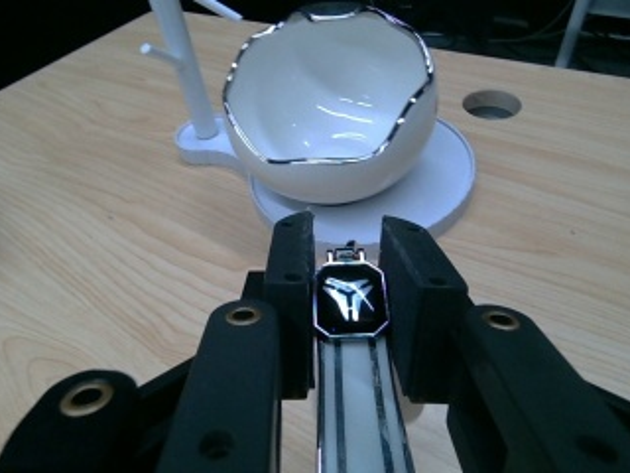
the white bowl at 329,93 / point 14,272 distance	27 cm
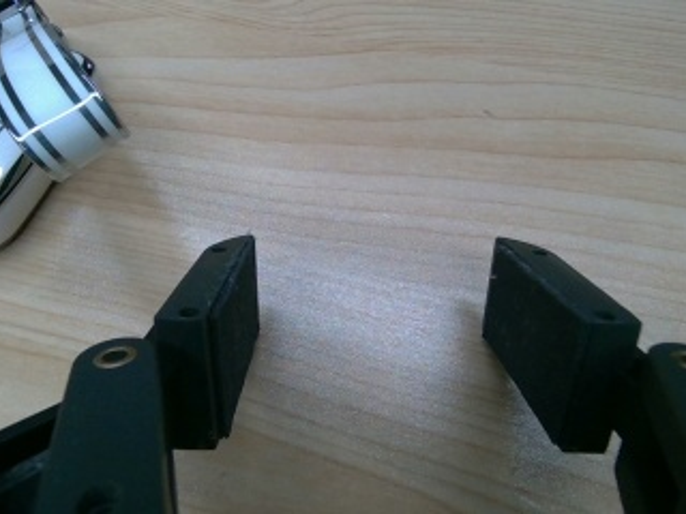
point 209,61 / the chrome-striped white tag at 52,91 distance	8 cm
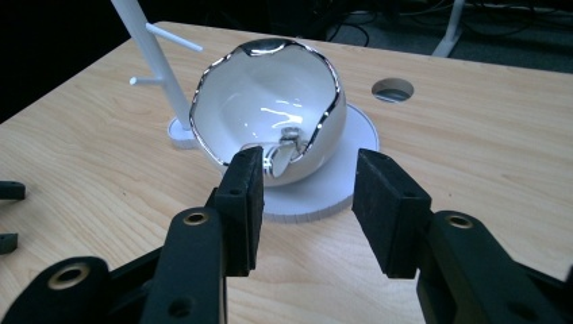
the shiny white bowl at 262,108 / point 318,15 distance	155 cm
